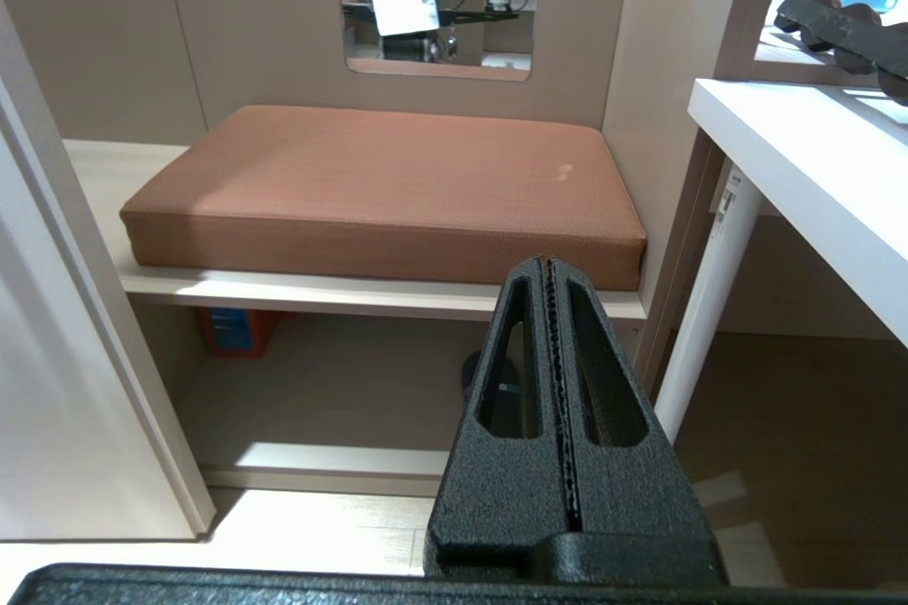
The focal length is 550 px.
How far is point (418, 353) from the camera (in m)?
1.160
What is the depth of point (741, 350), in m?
1.317
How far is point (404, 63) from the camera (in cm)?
101.6
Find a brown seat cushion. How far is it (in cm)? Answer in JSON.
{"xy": [330, 192], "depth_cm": 74.8}
